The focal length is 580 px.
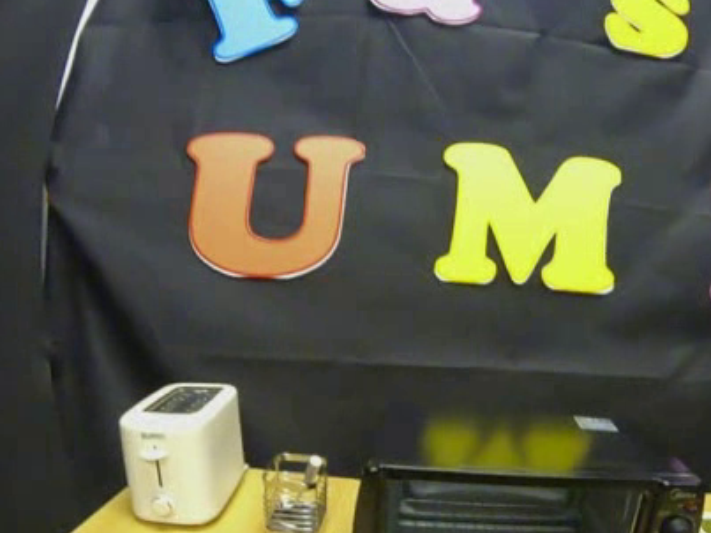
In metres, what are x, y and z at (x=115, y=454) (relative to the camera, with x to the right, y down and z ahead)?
(-0.456, 0.355, 0.919)

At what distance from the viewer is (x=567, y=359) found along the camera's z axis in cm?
89.8

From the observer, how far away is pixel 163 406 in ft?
2.25

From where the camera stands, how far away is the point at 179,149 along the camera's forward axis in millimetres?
952

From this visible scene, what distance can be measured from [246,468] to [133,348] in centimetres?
31.4

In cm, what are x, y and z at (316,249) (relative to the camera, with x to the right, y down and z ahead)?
(-6.5, -3.3, 93.7)

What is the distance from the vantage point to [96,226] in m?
0.92

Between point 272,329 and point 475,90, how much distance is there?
57.7cm

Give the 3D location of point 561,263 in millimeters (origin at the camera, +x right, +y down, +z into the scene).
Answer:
(346, -14, 916)

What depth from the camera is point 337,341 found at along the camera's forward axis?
922mm

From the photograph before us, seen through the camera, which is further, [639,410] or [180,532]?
[639,410]

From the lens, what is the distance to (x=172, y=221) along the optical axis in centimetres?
94.1

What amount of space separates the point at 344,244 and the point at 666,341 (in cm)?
59.5

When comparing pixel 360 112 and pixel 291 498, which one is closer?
pixel 291 498

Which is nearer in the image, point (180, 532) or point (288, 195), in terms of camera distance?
point (180, 532)

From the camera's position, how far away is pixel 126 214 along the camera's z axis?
0.93m

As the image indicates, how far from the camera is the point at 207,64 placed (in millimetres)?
967

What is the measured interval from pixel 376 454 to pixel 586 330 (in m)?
0.58

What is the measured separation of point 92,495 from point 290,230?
66.7cm

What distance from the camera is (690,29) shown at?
90.5cm

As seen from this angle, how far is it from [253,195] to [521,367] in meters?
0.56
